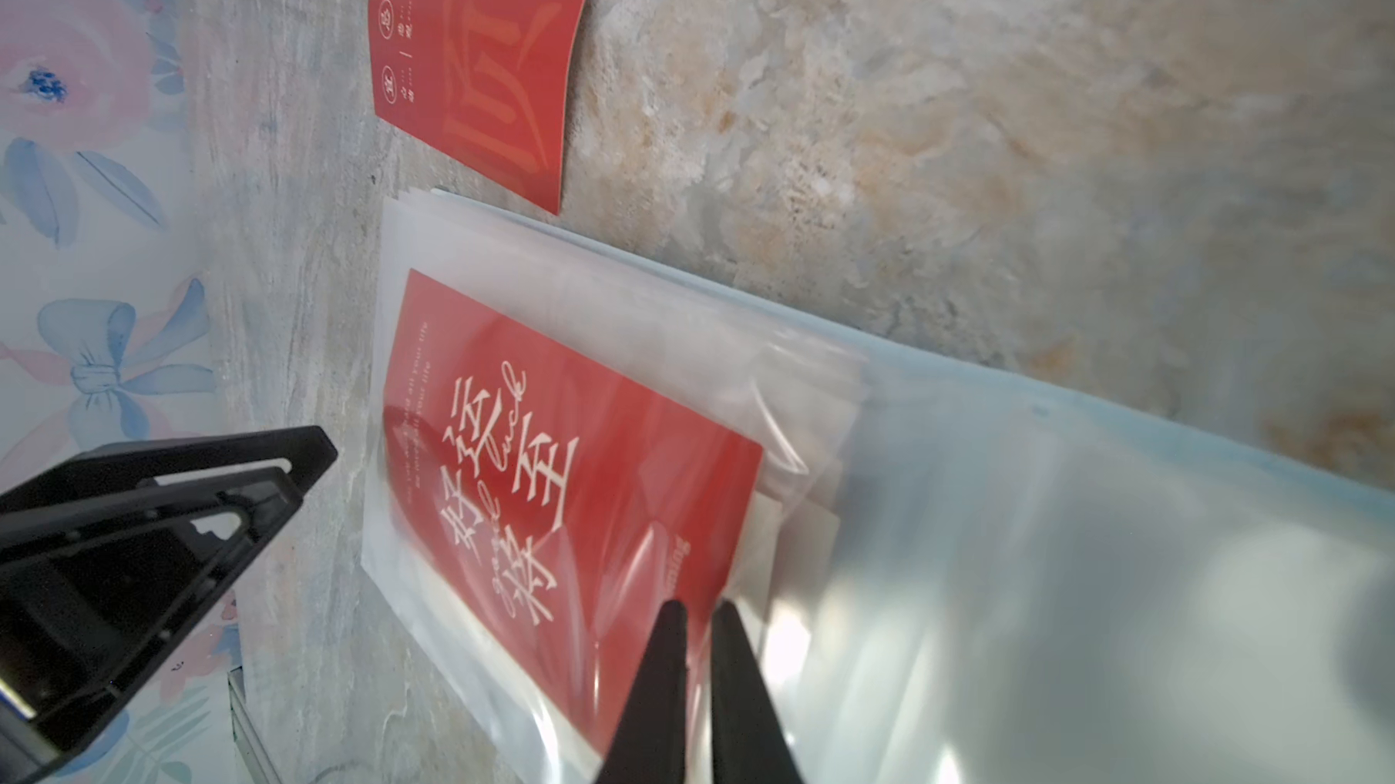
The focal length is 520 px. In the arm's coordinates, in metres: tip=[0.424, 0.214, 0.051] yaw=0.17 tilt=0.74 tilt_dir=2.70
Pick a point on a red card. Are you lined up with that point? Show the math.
Red card: pixel (573, 491)
Spot straight below the gripper: (748, 597)
Gap right in the picture ≈ -0.048 m
Gap up in the picture ≈ 0.011 m
Picture right, in the arm's axes = (cos(yaw), sin(yaw)) = (cos(0.17), sin(0.17)) = (0.986, 0.169)
Picture up, in the arm's axes = (-sin(yaw), cos(yaw)) = (-0.169, 0.986)
Move = gap right · picture right + gap up · picture up = -0.048 · (0.986, 0.169) + 0.011 · (-0.169, 0.986) = (-0.049, 0.003) m
Target = tip + move = (0.424, 0.214) + (-0.049, 0.003) = (0.375, 0.217) m
Distance to move = √((-0.049)² + 0.003²) = 0.049 m
Lined up (within 0.02 m)? 0.049 ≥ 0.02, so no
